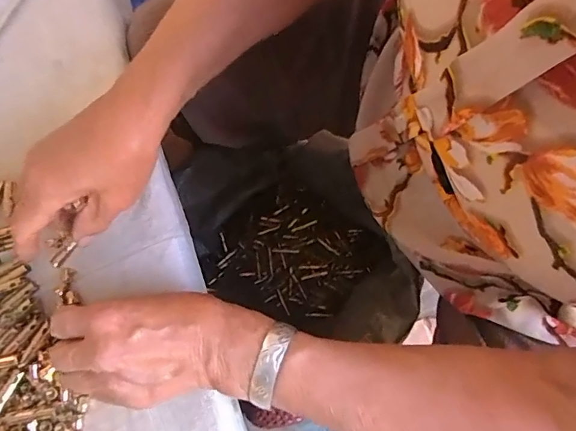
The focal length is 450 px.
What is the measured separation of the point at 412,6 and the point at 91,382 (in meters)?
0.302

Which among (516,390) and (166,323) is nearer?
(516,390)

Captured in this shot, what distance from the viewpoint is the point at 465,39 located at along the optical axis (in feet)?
0.700

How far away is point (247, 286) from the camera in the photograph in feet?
2.214

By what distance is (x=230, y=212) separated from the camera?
0.645 m

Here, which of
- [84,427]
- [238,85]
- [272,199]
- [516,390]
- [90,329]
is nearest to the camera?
[516,390]

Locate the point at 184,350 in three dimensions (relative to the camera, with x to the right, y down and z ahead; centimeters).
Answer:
(-6.6, 8.7, 29.1)

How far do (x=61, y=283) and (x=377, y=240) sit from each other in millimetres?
413

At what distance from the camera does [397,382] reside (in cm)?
26.1

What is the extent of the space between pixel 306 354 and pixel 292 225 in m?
0.394

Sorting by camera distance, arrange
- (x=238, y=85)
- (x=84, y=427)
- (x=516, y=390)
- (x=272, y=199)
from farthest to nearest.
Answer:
(x=272, y=199)
(x=238, y=85)
(x=84, y=427)
(x=516, y=390)

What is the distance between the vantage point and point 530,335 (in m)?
0.344

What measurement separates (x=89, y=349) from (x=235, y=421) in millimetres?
128

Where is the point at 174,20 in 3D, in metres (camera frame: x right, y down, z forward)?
(-0.076, -0.131, 0.303)

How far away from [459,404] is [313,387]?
8.1cm

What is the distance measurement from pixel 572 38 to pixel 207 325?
244mm

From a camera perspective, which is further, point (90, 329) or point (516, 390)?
point (90, 329)

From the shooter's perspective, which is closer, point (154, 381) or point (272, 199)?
point (154, 381)

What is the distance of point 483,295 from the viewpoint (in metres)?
0.347

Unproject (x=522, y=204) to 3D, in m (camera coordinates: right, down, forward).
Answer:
(0.109, -0.005, 0.211)

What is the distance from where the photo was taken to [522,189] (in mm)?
209

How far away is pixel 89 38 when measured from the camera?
398mm

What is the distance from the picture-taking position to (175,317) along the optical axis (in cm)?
29.5
